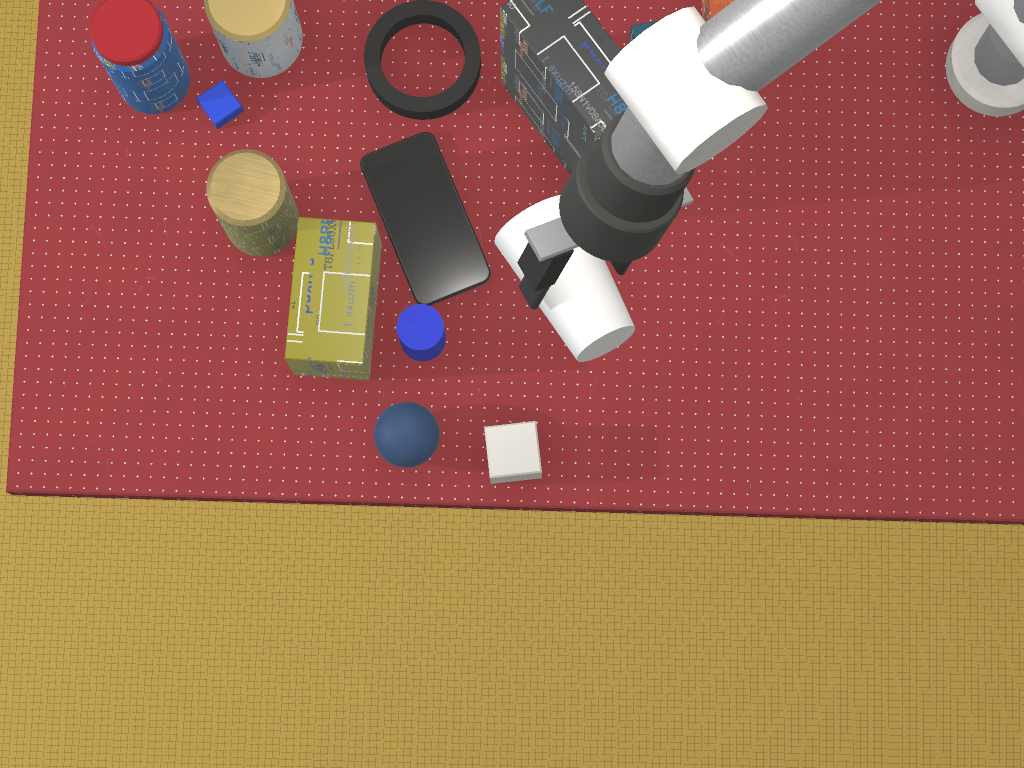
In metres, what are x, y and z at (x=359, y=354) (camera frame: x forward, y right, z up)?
(1.807, -0.128, 0.025)

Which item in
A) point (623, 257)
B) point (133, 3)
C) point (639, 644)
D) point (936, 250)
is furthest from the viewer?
point (639, 644)

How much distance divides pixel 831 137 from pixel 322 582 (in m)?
0.948

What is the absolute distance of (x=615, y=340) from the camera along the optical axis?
1523 millimetres

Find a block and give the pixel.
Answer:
[513,452]

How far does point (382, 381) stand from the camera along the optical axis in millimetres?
1887

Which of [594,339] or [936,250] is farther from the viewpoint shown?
[936,250]

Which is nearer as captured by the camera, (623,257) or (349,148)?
(623,257)

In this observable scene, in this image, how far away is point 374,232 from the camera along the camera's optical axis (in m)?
1.824

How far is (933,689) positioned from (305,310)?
108.8cm

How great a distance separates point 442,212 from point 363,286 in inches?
5.04

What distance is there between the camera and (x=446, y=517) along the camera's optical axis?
258.9 centimetres

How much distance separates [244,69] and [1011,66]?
66.7cm

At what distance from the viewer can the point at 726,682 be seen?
2.557 meters

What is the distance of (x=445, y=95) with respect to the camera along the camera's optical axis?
1904mm

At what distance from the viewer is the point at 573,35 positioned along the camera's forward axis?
1726 mm

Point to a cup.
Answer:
(575, 292)

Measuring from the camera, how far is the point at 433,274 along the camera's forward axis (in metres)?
1.894

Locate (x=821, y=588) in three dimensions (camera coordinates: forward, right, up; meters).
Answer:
(2.575, 0.370, -0.244)
